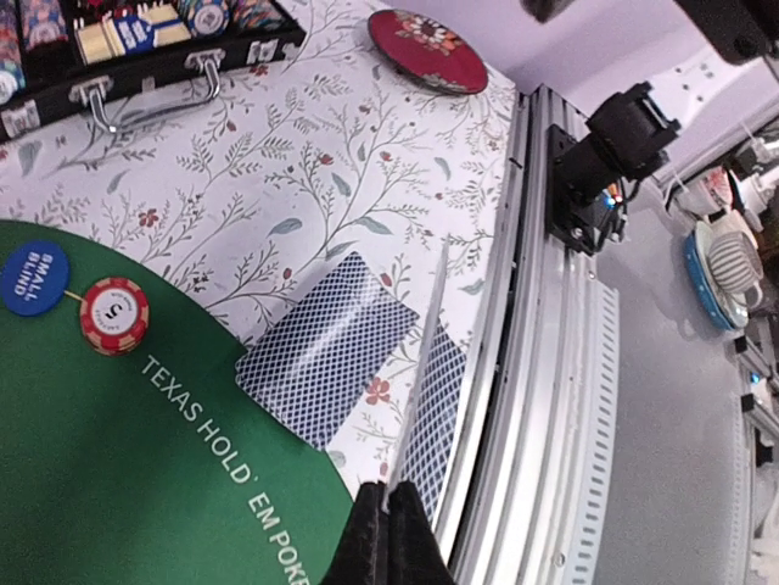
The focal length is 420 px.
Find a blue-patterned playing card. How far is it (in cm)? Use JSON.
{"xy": [309, 368], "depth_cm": 21.6}
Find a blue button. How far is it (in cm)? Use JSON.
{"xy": [37, 273], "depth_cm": 18.3}
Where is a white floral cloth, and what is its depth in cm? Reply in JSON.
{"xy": [323, 157], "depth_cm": 31.3}
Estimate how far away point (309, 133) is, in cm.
31.8
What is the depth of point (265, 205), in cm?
27.5
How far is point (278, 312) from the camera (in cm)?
24.9
